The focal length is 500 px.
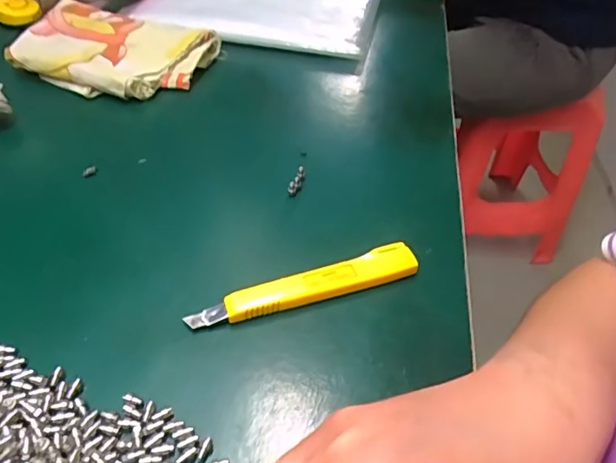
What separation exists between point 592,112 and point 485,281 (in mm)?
466

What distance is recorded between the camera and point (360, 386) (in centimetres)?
25.2

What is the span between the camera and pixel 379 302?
28.5cm

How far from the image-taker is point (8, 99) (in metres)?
0.45

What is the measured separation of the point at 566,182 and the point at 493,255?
0.24 metres

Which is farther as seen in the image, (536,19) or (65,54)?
(536,19)

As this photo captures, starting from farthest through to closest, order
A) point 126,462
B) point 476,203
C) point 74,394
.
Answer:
point 476,203 > point 74,394 > point 126,462

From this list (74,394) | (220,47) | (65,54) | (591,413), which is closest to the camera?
(591,413)

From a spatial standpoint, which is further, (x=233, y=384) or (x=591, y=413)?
(x=233, y=384)

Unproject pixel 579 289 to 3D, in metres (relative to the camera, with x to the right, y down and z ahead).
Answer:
(0.163, 0.035, 0.301)

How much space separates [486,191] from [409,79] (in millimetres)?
1272

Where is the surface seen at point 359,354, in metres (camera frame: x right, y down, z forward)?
(0.027, 0.065, 0.265)

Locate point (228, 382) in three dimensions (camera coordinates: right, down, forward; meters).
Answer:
(-0.041, 0.077, 0.255)

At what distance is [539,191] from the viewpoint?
1.57 m

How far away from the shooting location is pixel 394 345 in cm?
26.7

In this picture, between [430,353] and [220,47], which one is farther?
[220,47]

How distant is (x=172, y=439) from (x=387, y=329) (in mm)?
121

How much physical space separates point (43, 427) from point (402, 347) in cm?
17.7

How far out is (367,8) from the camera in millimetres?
534

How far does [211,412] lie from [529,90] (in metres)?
0.91

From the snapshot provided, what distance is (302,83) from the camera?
1.526ft

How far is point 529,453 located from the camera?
0.543ft

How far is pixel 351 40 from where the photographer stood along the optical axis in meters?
0.49
